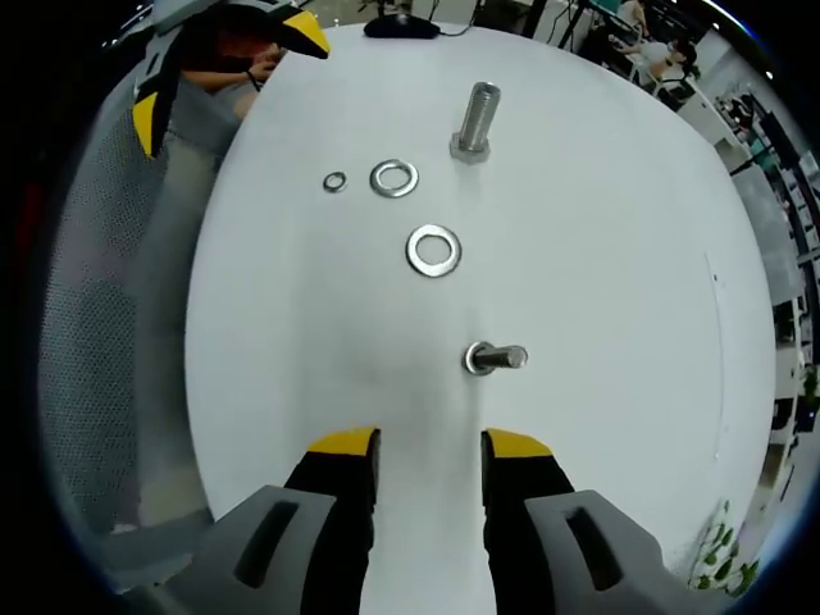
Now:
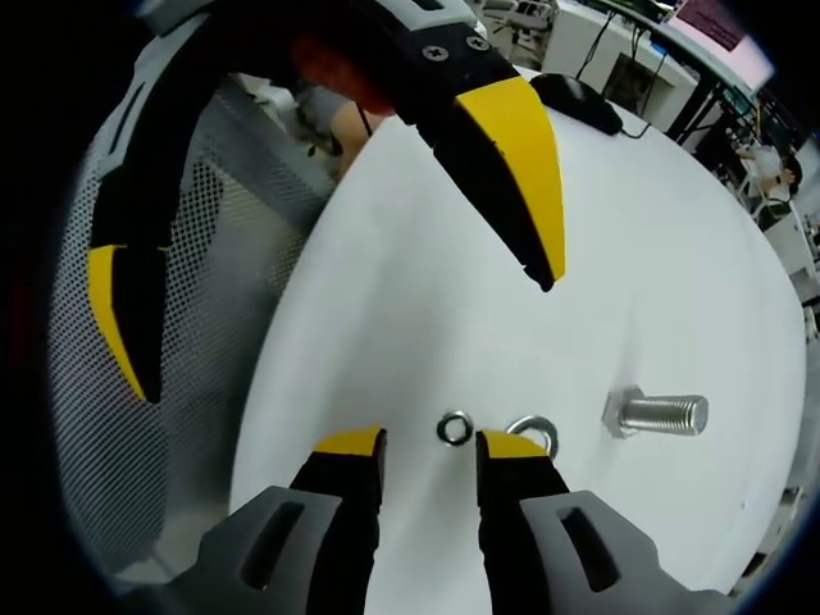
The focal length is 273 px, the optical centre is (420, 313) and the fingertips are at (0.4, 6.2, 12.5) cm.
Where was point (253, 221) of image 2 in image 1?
[184, 160]
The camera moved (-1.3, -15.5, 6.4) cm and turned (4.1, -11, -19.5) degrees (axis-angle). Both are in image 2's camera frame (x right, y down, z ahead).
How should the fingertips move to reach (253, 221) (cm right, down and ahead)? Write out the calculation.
Same point in image 1: (184, 160)
Lens distortion: too large to triangulate
Estimated depth ≈ 15.0 cm
Right of the camera ≈ -11.2 cm
Down from the camera ≈ -6.2 cm
Offset = (right, down, depth) − fingertips = (-11.2, -6.2, 15.0) − (0.4, 6.2, 12.5) = (-11.6, -12.4, 2.5) cm
Would closing now pinch that exact spot? no
